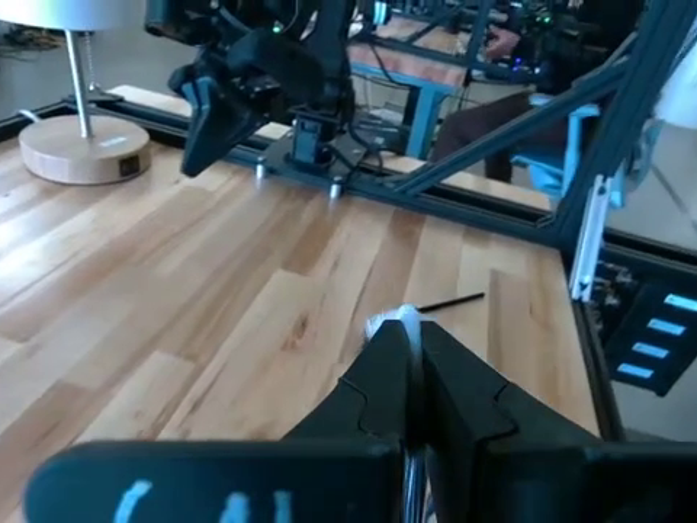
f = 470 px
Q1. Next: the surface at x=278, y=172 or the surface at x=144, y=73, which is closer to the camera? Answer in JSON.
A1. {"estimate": "surface at x=278, y=172"}

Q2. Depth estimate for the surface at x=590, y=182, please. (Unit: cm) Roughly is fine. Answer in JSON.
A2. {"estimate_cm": 57}

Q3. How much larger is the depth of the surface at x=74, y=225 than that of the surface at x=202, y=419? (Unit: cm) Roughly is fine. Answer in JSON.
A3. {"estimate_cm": 16}

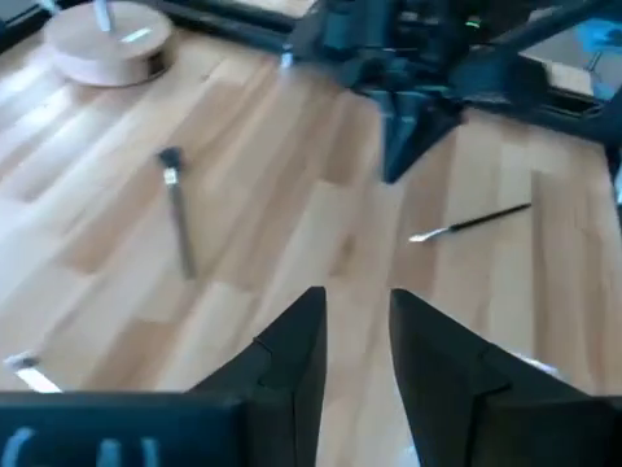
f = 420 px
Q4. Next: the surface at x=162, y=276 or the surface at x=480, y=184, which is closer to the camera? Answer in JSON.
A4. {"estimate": "surface at x=162, y=276"}

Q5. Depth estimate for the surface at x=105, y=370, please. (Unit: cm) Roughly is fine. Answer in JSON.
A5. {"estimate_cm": 29}

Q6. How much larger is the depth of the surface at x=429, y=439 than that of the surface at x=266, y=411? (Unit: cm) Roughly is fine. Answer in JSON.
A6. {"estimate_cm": 4}

